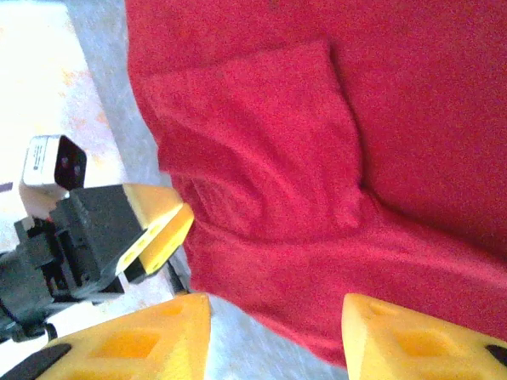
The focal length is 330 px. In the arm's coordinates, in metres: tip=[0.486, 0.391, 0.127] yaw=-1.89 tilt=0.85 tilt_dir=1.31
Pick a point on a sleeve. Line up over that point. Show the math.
Sleeve: pixel (255, 144)
Spot straight below the gripper: (438, 194)
Error right in the image ≈ -0.121 m
Error up in the image ≈ -0.010 m, ignoring height (the point only appears above the landing spot because of the viewpoint)
Image right, in the arm's axes = (cos(yaw), sin(yaw)) = (cos(-1.89), sin(-1.89)) = (-0.314, -0.949)
Image up, in the arm's axes = (-sin(yaw), cos(yaw)) = (0.949, -0.314)
Move = error right × image right + error up × image up = -0.121 × (-0.314, -0.949) + (-0.010) × (0.949, -0.314) = (0.029, 0.118) m
Goal = tip + move = (0.486, 0.391) + (0.029, 0.118) = (0.515, 0.509) m
Distance to move = √(0.029² + 0.118²) = 0.122 m
Already lined up (within 0.02 m)? 0.122 ≥ 0.02, so no
